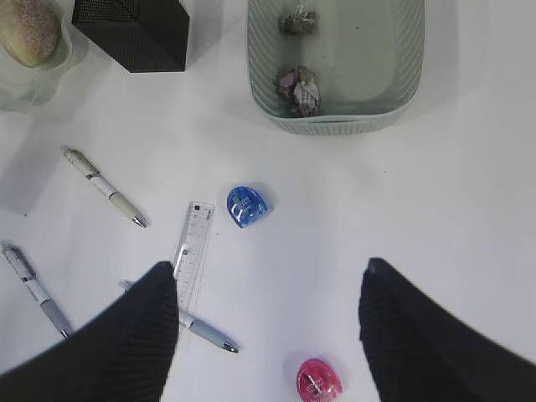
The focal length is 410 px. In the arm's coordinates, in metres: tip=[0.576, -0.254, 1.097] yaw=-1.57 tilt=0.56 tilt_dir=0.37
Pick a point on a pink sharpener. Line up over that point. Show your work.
Pink sharpener: pixel (316, 380)
Going straight down, the gripper lands at: (326, 234)
Gap right in the image ≈ -0.010 m
Gap up in the image ≈ -0.134 m
Image right, in the arm's axes = (cos(yaw), sin(yaw)) = (cos(-1.57), sin(-1.57)) = (0.001, -1.000)
Image up, in the arm's axes = (-sin(yaw), cos(yaw)) = (1.000, 0.001)
Move = gap right × image right + gap up × image up = -0.010 × (0.001, -1.000) + (-0.134) × (1.000, 0.001) = (-0.134, 0.010) m
Goal = tip + move = (0.576, -0.254) + (-0.134, 0.010) = (0.442, -0.244) m
Distance to move = √((-0.134)² + 0.010²) = 0.134 m
Lined up to begin with (within 0.02 m)? 0.134 ≥ 0.02, so no
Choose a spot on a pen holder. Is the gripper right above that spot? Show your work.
Pen holder: pixel (142, 33)
Going straight down, the gripper lands at: (326, 234)
Gap right in the image ≈ -0.171 m
Gap up in the image ≈ 0.199 m
Image right, in the arm's axes = (cos(yaw), sin(yaw)) = (cos(-1.57), sin(-1.57)) = (0.001, -1.000)
Image up, in the arm's axes = (-sin(yaw), cos(yaw)) = (1.000, 0.001)
Move = gap right × image right + gap up × image up = -0.171 × (0.001, -1.000) + 0.199 × (1.000, 0.001) = (0.199, 0.171) m
Goal = tip + move = (0.576, -0.254) + (0.199, 0.171) = (0.775, -0.083) m
Distance to move = √(0.199² + 0.171²) = 0.262 m
Lined up (within 0.02 m)? 0.262 ≥ 0.02, so no
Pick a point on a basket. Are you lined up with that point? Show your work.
Basket: pixel (363, 52)
Going straight down, the gripper lands at: (326, 234)
Gap right in the image ≈ 0.043 m
Gap up in the image ≈ 0.195 m
Image right, in the arm's axes = (cos(yaw), sin(yaw)) = (cos(-1.57), sin(-1.57)) = (0.001, -1.000)
Image up, in the arm's axes = (-sin(yaw), cos(yaw)) = (1.000, 0.001)
Move = gap right × image right + gap up × image up = 0.043 × (0.001, -1.000) + 0.195 × (1.000, 0.001) = (0.195, -0.043) m
Goal = tip + move = (0.576, -0.254) + (0.195, -0.043) = (0.771, -0.297) m
Distance to move = √(0.195² + (-0.043)²) = 0.200 m
Lined up (within 0.02 m)? 0.200 ≥ 0.02, so no
